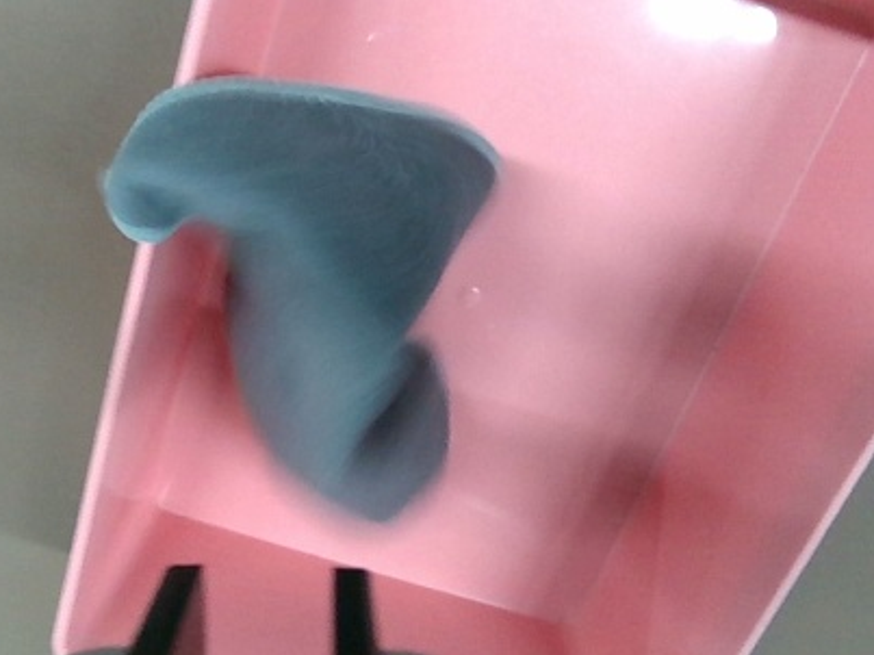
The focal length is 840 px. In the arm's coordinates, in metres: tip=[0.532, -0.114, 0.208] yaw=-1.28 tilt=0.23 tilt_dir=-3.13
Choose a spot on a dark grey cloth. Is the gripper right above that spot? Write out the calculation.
Dark grey cloth: pixel (322, 289)
Going straight down, the gripper lands at: (319, 334)
Error right in the picture ≈ 0.001 m
Error up in the picture ≈ 0.018 m
Picture right, in the arm's axes = (cos(yaw), sin(yaw)) = (cos(-1.28), sin(-1.28)) = (0.287, -0.958)
Picture up, in the arm's axes = (-sin(yaw), cos(yaw)) = (0.958, 0.287)
Move = error right * picture right + error up * picture up = 0.001 * (0.287, -0.958) + 0.018 * (0.958, 0.287) = (0.018, 0.004) m
New position = tip + move = (0.532, -0.114) + (0.018, 0.004) = (0.550, -0.110) m
Distance to move = sqrt(0.018^2 + 0.004^2) = 0.018 m
Lined up (within 0.02 m)? 0.018 < 0.02, so yes
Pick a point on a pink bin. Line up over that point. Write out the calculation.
Pink bin: pixel (810, 289)
Going straight down, the gripper lands at: (319, 334)
Error right in the picture ≈ 0.182 m
Error up in the picture ≈ 0.015 m
Picture right, in the arm's axes = (cos(yaw), sin(yaw)) = (cos(-1.28), sin(-1.28)) = (0.287, -0.958)
Picture up, in the arm's axes = (-sin(yaw), cos(yaw)) = (0.958, 0.287)
Move = error right * picture right + error up * picture up = 0.182 * (0.287, -0.958) + 0.015 * (0.958, 0.287) = (0.067, -0.170) m
New position = tip + move = (0.532, -0.114) + (0.067, -0.170) = (0.599, -0.284) m
Distance to move = sqrt(0.067^2 + (-0.170)^2) = 0.183 m
Lined up to begin with (within 0.02 m)? 0.183 >= 0.02, so no
